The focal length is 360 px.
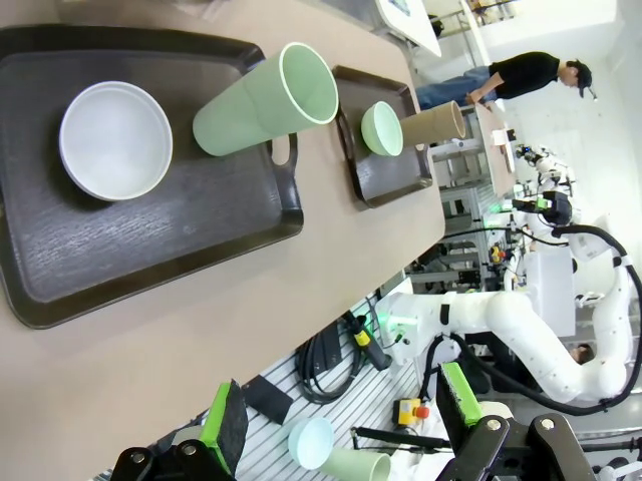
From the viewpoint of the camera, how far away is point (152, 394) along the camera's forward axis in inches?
14.34

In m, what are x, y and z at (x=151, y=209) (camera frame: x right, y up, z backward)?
(-0.184, 0.043, -0.382)

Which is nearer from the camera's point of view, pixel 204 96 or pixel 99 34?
pixel 99 34

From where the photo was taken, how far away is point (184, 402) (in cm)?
40.0

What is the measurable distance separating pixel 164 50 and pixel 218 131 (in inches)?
5.60

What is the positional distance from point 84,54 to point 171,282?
0.286 m

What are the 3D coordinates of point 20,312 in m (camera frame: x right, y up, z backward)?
(-0.261, -0.057, -0.244)

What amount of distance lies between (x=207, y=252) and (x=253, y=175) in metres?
0.155

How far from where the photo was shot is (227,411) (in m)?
0.112

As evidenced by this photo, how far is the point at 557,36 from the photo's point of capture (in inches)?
117.63

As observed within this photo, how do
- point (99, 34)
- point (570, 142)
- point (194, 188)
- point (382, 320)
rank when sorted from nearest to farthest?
point (99, 34) → point (194, 188) → point (382, 320) → point (570, 142)

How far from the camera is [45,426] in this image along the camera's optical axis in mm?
249

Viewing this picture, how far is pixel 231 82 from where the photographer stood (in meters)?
0.503

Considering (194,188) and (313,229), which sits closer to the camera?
(194,188)

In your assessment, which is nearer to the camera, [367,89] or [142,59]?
[142,59]

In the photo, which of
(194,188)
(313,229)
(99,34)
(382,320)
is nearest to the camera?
(99,34)

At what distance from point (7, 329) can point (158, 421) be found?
205 mm

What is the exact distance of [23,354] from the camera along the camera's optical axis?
24.5 cm

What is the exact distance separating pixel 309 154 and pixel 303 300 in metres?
0.275

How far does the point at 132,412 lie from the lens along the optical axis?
338 millimetres

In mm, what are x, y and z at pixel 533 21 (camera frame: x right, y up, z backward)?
(2496, 2596, -3048)

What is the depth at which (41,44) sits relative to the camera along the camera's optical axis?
0.840 feet

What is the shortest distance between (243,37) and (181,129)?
0.775 ft
